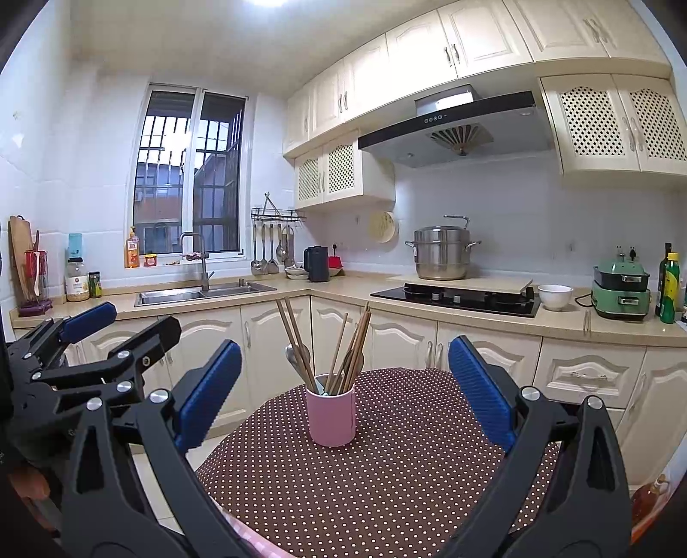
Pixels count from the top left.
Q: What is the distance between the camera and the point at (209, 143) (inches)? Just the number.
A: 64.9
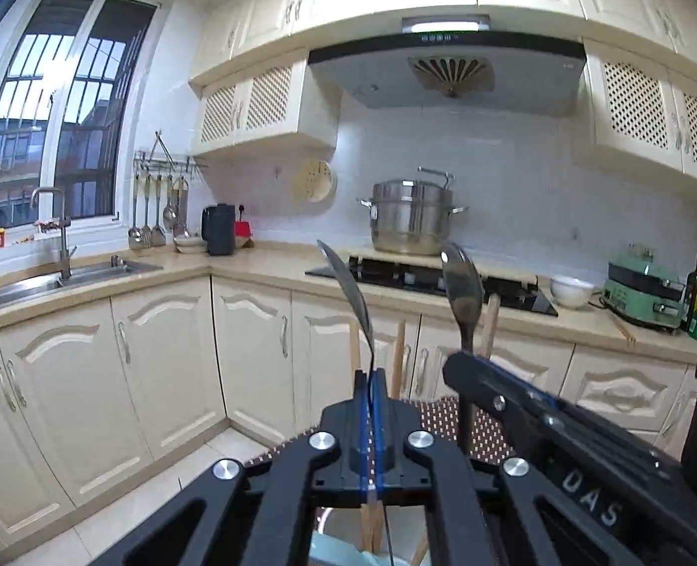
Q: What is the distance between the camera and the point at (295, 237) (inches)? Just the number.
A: 63.1
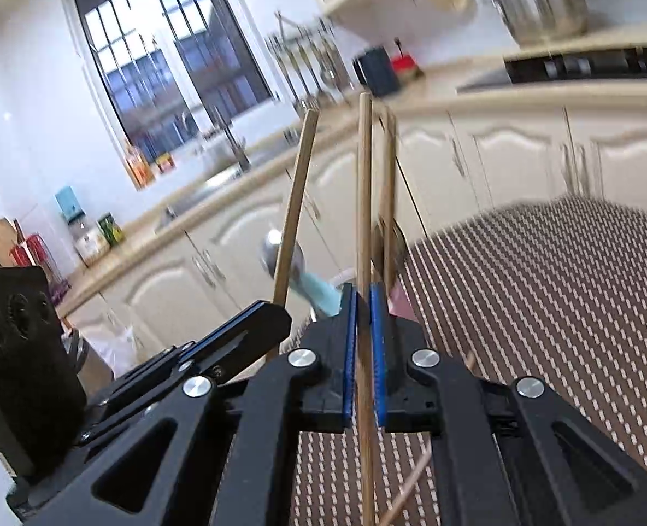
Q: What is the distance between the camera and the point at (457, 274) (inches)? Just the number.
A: 15.9
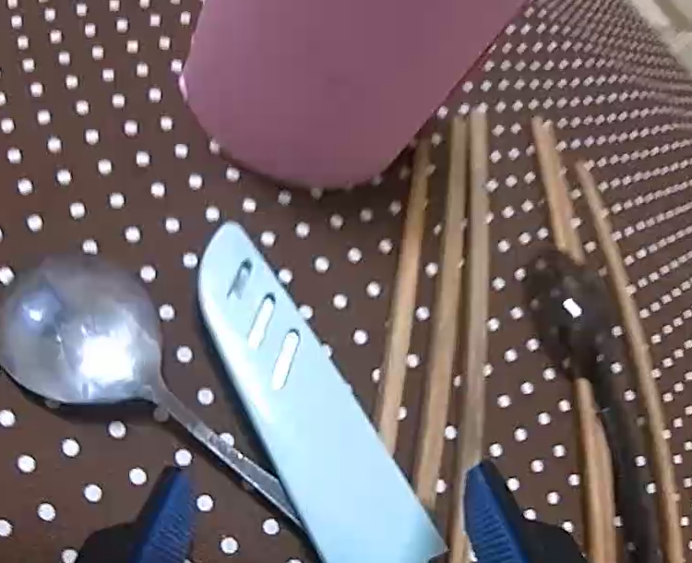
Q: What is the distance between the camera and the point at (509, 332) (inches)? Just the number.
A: 6.6
